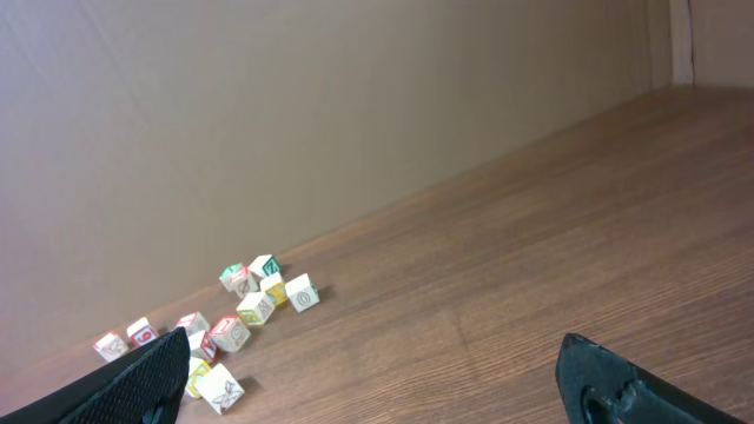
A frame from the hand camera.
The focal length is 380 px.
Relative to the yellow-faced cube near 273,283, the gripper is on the right.
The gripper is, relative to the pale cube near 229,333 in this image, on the right.
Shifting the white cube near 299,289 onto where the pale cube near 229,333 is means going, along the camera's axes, 80 mm to the left, 49 mm down and 17 mm back.
